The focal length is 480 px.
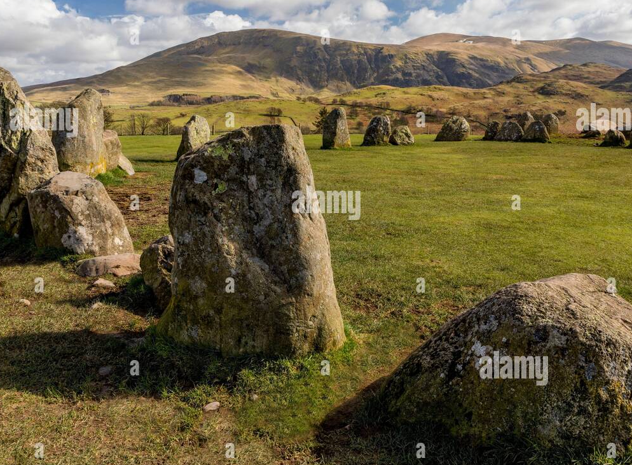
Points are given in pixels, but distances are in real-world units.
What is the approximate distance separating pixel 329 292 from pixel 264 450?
2.55 meters

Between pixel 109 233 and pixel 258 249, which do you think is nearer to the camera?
pixel 258 249

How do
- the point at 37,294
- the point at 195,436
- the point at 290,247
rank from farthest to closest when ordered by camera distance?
the point at 37,294
the point at 290,247
the point at 195,436

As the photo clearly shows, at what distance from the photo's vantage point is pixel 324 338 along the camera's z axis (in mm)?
7400

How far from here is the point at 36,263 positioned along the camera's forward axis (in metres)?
11.5

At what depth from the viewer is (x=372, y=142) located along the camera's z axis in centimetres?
3951

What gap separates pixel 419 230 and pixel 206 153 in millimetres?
9313

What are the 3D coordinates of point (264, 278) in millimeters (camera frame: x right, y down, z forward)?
(-746, 670, 6998)

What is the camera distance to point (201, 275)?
23.3 feet

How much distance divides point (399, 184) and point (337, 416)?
17.4 metres

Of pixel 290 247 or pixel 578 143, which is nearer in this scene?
pixel 290 247

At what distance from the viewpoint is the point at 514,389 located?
5011mm

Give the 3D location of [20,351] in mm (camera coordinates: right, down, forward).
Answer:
(-4508, 1812, 7464)

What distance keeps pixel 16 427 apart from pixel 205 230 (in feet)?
10.7

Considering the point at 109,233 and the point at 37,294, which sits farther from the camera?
the point at 109,233

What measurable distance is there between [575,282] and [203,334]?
17.1 feet

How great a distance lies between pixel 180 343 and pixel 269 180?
9.26 ft

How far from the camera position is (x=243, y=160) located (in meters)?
7.04

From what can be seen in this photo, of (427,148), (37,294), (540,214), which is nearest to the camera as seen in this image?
(37,294)

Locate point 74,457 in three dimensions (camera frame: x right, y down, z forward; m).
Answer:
(-2.60, 2.43, 5.27)

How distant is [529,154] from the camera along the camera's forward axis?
3335 centimetres

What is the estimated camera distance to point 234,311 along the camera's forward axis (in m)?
7.10

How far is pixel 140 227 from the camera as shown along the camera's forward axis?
14.9 m
